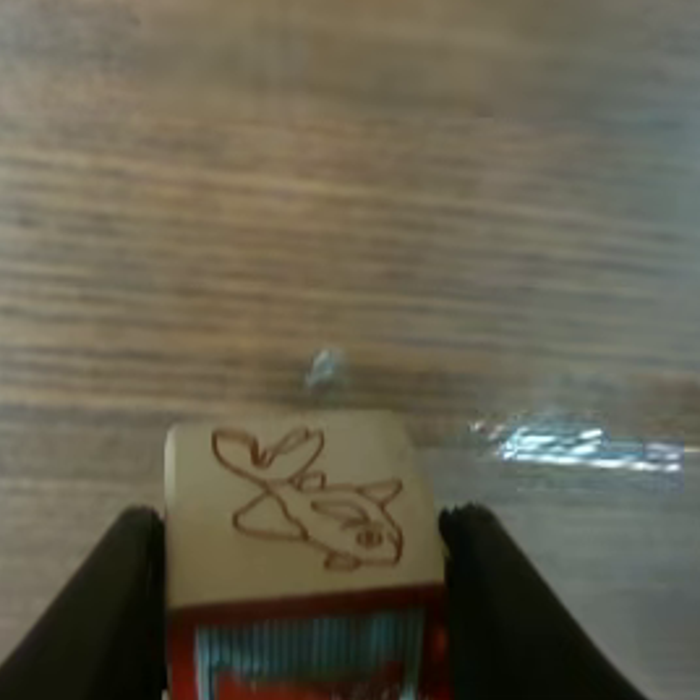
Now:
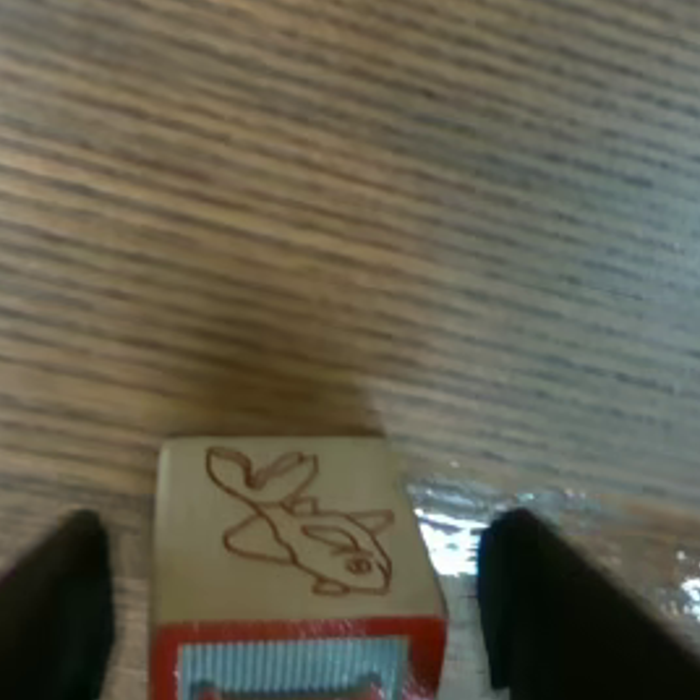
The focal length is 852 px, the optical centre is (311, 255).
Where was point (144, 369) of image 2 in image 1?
[193, 312]
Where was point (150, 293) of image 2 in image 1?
[187, 250]
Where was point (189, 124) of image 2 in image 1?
[194, 108]
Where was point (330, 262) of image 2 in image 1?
[328, 203]
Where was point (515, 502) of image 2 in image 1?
[524, 386]
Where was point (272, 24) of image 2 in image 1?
[247, 17]
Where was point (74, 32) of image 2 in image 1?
[92, 50]
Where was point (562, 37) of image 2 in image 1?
out of view
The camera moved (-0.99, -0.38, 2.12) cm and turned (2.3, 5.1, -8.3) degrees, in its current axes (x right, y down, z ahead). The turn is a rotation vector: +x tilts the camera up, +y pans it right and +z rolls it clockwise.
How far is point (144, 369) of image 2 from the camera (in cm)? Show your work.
In image 1: (193, 312)
Lens distortion: small
Corrected for the turn = (193, 312) rotated by (-2.3, -5.1, 8.3) degrees = (105, 324)
Disparity in y = 324 - 369 = -45 px
Pixels from centre = 324 - 255 = 69 px
Depth = (focal length * move down - pixels from centre * move ahead) / disparity = (852 * (-0.38) - 69 * 2.12) / (-45) = (-323.76 - 146.28) / (-45) = -470.04 / (-45) = 10.4 cm
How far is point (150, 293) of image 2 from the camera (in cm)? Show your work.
In image 1: (187, 250)
Lens distortion: small
Corrected for the turn = (187, 250) rotated by (-2.3, -5.1, 8.3) degrees = (108, 261)
Disparity in x = 108 - 150 = -42 px
Pixels from centre = 108 - 311 = -203 px
Depth = (focal length * move right - pixels from centre * move ahead) / disparity = (852 * (-0.99) - (-203) * 2.12) / (-42) = (-843.48 - (-430.36)) / (-42) = -413.12 / (-42) = 9.8 cm
